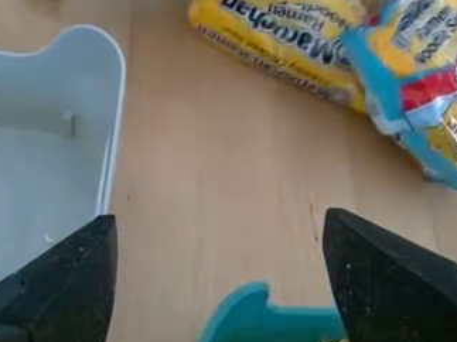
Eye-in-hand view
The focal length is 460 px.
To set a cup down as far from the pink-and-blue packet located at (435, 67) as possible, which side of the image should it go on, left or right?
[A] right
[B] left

B

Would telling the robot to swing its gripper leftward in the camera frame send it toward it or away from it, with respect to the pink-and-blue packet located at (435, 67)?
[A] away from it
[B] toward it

A

